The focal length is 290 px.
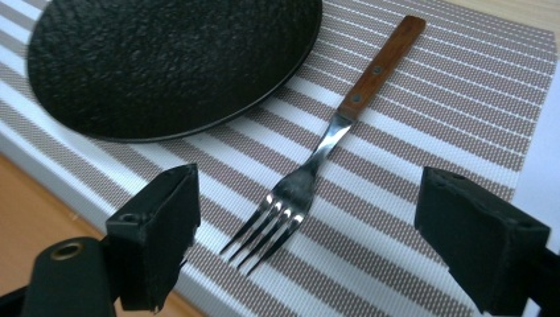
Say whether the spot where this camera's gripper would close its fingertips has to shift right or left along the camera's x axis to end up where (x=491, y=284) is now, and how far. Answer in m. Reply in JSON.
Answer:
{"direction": "right", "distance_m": 0.041}

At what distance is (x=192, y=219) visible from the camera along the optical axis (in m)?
0.089

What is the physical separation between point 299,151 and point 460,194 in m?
0.108

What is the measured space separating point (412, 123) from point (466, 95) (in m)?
0.043

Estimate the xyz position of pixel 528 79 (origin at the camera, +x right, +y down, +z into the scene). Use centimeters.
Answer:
(16.2, -5.1, 18.5)

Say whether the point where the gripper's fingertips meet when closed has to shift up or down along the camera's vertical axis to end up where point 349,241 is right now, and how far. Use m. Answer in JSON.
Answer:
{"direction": "down", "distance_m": 0.038}

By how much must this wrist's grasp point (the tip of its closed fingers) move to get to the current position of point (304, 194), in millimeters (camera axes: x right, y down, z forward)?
(5, 14, 51)

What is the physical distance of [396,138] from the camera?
176 mm

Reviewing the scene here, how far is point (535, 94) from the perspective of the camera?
0.591 feet

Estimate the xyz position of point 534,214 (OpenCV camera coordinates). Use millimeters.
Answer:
(134, 30, 150)

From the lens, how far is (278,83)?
172mm

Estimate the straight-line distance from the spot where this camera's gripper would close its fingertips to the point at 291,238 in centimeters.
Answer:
5.7

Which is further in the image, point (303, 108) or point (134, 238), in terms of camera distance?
point (303, 108)

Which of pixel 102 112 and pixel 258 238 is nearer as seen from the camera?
pixel 258 238

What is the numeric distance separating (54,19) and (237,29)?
143mm

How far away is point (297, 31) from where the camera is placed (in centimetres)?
19.3

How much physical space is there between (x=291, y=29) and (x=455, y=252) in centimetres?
16.9

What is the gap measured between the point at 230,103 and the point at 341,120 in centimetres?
6.9

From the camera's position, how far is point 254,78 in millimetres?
183

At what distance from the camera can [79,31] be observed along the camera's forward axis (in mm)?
222

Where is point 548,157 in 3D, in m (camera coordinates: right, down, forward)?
(0.153, 0.000, 0.163)

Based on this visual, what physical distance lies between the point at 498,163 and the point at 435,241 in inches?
4.38

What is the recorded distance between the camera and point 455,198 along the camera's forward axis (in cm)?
7.9

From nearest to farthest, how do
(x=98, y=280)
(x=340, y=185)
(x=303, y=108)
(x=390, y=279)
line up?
1. (x=98, y=280)
2. (x=390, y=279)
3. (x=340, y=185)
4. (x=303, y=108)

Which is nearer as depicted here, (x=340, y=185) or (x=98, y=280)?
(x=98, y=280)

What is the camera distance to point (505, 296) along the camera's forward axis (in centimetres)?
6.6

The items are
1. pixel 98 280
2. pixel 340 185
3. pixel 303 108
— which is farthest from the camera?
pixel 303 108
